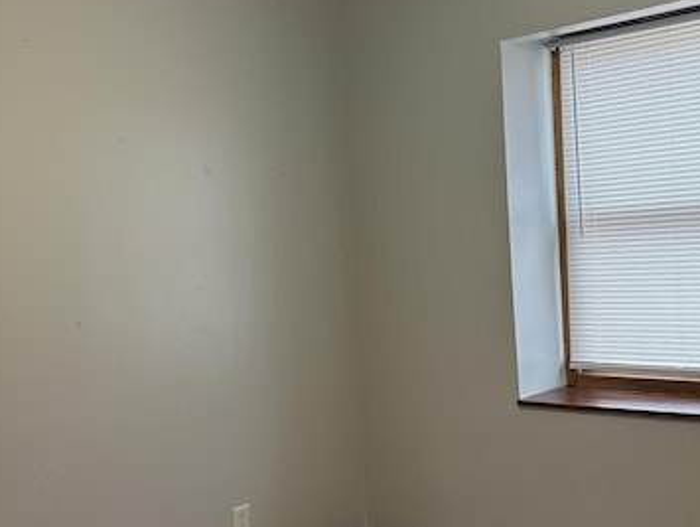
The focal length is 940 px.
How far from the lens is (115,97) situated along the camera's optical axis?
3.28 meters

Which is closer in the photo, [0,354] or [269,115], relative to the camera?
[0,354]

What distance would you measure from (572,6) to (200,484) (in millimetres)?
2207

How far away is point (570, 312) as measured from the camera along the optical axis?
12.4 ft

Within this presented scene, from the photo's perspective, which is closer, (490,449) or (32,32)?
(32,32)

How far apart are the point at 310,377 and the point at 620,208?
56.3 inches

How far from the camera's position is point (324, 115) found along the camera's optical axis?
4050mm

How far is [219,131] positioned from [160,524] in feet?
4.78

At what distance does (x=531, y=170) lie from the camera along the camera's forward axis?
3688mm

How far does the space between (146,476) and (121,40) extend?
1.52 meters

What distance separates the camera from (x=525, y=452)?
3.58 m

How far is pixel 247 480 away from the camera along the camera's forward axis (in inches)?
144

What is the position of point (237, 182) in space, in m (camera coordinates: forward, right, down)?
(3.68, -0.43, -0.31)

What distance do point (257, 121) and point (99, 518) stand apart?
5.23 ft

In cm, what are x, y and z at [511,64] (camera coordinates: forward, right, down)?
(362, 63, -77)

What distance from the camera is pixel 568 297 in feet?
12.3

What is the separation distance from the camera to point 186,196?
3.49 meters

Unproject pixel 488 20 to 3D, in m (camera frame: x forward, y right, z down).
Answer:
(3.60, 0.53, -0.94)

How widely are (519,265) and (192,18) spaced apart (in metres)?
1.55

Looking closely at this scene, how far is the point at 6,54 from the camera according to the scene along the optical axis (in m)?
2.99
